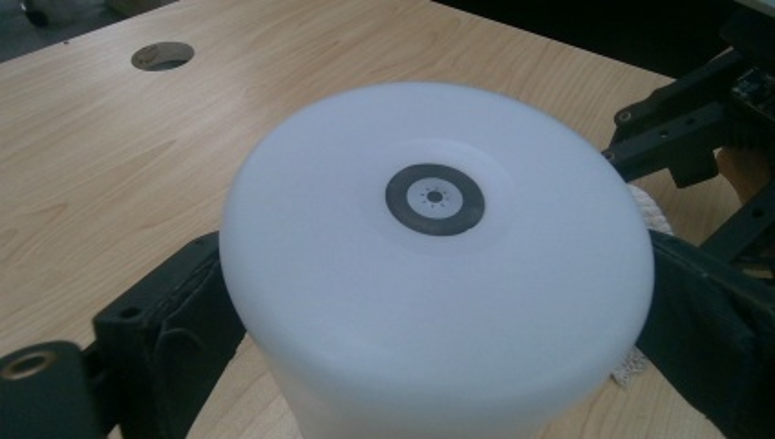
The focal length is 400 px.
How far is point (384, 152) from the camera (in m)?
0.068
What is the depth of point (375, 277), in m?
0.053
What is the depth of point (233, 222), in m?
0.060
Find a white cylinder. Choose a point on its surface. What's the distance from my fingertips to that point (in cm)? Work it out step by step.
Where the fingertips would meet: pixel (421, 246), depth ≈ 11.4 cm
White cylinder: pixel (437, 244), depth ≈ 5.6 cm
Ahead = object depth - fingertip depth = 5.6 - 11.4 = -5.8 cm
Right of the fingertips ≈ -0.2 cm
Down from the fingertips ≈ -0.4 cm
Straight-line distance = √(ahead² + right² + down²) = √((-5.8)² + (-0.2)² + (-0.4)²) = 5.8 cm
